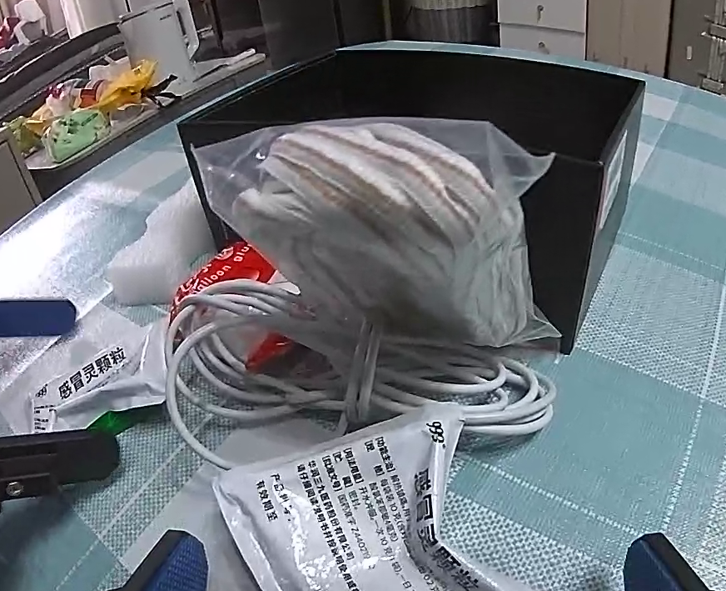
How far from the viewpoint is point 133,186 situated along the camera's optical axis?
0.362 meters

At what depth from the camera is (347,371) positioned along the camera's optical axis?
150 millimetres

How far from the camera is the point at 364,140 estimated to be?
0.098 meters

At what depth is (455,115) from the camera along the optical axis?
0.862 ft

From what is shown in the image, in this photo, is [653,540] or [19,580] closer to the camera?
[653,540]

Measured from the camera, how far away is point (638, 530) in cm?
11.7

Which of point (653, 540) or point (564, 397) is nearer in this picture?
point (653, 540)

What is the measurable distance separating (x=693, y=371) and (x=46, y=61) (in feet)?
7.042

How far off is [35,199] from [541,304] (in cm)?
84.9

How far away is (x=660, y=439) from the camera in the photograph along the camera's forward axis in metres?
0.138

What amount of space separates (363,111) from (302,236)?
21.5 cm

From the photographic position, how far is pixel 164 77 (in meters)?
0.979

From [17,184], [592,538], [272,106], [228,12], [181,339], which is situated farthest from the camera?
[228,12]

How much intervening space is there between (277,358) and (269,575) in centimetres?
7.3

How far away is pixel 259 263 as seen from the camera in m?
0.201

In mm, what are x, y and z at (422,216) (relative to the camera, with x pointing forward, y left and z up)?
(91, -10, 14)

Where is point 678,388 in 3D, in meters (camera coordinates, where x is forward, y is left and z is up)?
(0.153, -0.110, -0.028)

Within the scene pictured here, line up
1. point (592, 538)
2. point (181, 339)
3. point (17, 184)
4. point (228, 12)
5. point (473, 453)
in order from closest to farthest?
point (592, 538) → point (473, 453) → point (181, 339) → point (17, 184) → point (228, 12)

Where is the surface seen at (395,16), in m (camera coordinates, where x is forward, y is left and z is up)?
(2.123, -0.115, 1.309)

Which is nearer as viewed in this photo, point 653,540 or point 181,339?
point 653,540

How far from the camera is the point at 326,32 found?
2.181 metres

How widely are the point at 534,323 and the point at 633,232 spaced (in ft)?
0.376

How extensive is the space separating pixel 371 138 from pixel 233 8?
312.5 centimetres
